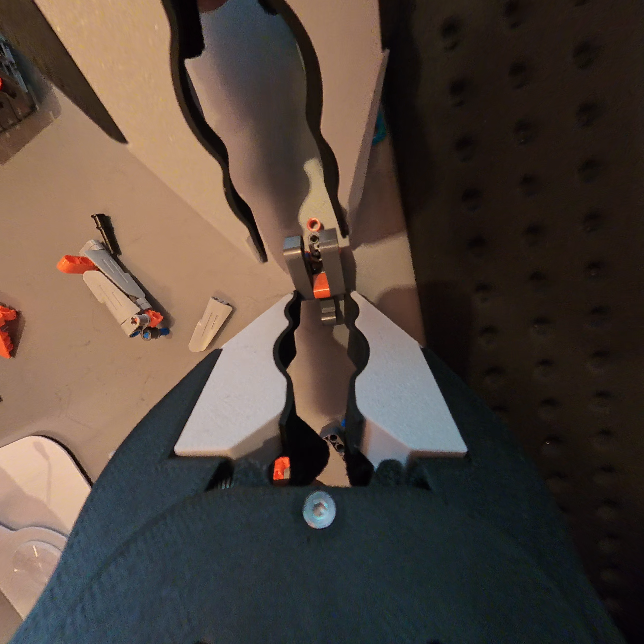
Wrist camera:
depth check: the point at column 44, row 496 beyond the point at column 444, row 242? (Y/N) Y
Find the depth of the point at column 380, row 64. I need it in centimetres. Leave out the unit. 7.6
What's the z-distance of the point at column 254, row 147 from the camera? I need it in centimetres. Leave out the unit. 14.9
Estimate depth: the point at column 259, row 298. I need it in centimetres. Leave out the unit. 16.8
what depth is the point at column 146, row 120 at
I need it in centimetres. Leave out the unit. 7.4
